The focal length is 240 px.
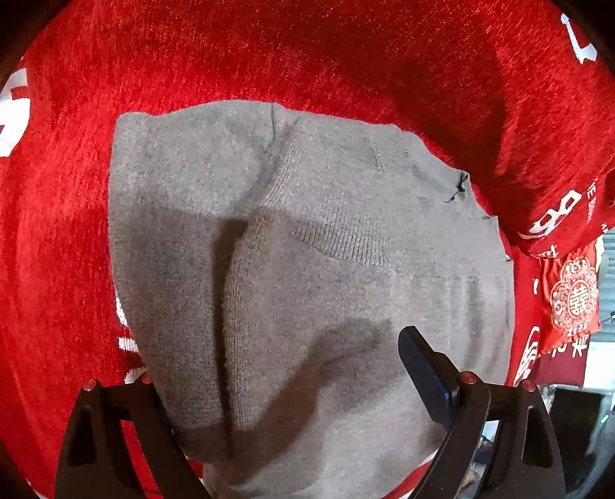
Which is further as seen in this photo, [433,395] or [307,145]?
[307,145]

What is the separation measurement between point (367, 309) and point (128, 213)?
139 mm

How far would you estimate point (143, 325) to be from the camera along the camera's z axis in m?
0.078

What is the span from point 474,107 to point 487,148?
0.207 feet

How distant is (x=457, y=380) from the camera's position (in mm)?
63

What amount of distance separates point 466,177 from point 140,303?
0.310 m

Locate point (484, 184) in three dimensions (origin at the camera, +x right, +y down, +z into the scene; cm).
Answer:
(22.8, -9.9, 23.3)

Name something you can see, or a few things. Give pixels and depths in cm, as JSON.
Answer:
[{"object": "grey knit garment", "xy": [326, 238], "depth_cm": 13.2}]

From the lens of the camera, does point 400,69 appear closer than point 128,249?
No

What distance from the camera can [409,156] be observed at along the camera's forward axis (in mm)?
174

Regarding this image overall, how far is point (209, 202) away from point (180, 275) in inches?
1.53

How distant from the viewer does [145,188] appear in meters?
0.087

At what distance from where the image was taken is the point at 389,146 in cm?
16.5

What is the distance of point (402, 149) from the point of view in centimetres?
17.0

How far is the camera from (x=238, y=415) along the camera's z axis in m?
0.085

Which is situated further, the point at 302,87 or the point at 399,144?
the point at 399,144

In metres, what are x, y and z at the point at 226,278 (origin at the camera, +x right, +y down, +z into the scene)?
(-0.036, 0.008, 0.099)

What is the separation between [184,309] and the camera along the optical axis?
8.9cm
